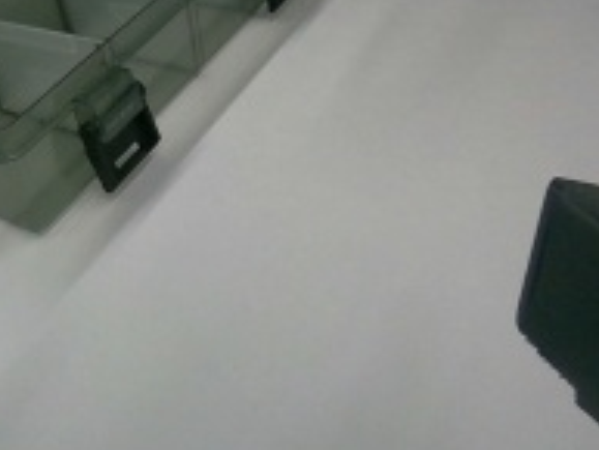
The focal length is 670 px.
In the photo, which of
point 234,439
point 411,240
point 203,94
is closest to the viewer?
point 234,439

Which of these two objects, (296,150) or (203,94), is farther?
(203,94)

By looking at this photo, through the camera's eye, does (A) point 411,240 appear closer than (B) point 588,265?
No

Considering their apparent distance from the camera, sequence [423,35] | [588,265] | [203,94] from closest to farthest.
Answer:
[588,265] < [203,94] < [423,35]

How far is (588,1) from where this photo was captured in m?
0.284

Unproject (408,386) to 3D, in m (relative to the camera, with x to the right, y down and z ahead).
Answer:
(0.024, 0.038, 0.164)

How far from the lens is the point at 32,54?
0.707 ft

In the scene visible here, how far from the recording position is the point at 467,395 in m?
0.163

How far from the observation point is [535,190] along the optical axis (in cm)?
21.0

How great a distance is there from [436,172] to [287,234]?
5.2 cm

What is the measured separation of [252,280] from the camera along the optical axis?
18.7 cm

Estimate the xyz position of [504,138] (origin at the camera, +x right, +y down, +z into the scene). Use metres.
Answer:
(0.062, -0.027, 0.227)

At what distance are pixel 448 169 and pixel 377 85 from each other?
0.161 feet

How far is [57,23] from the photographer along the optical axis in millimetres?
261

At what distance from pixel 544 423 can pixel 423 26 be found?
0.554ft

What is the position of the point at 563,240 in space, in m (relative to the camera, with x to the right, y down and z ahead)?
(0.032, 0.002, 0.092)

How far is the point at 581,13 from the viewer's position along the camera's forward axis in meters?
0.278

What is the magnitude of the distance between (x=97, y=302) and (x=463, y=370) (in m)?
0.095

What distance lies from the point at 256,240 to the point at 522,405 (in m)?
0.080

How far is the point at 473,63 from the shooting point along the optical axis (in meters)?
0.257

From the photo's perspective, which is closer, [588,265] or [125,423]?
[588,265]

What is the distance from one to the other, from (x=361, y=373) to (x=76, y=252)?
9.0 centimetres

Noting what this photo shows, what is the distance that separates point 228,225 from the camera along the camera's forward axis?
0.661 ft
